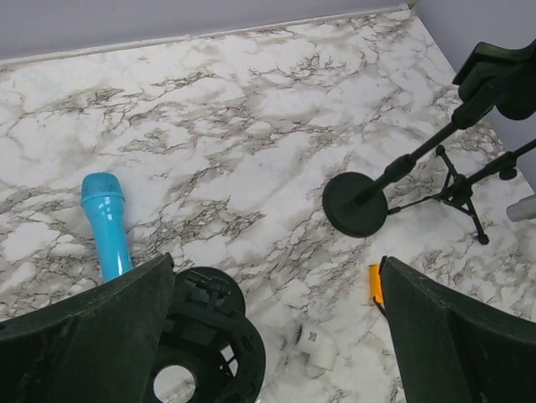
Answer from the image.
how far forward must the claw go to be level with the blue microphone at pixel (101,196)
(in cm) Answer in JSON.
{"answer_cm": 20.4}
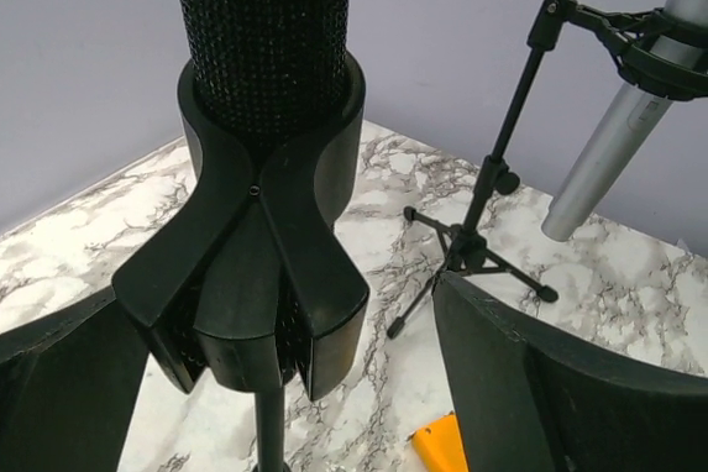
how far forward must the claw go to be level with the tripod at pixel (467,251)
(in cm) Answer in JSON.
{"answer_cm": 20.6}
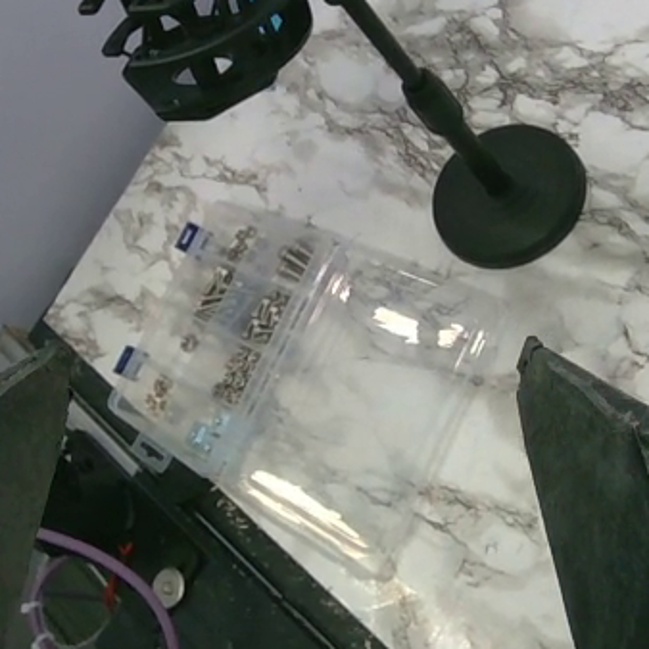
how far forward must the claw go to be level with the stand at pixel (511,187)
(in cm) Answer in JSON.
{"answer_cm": 29.7}
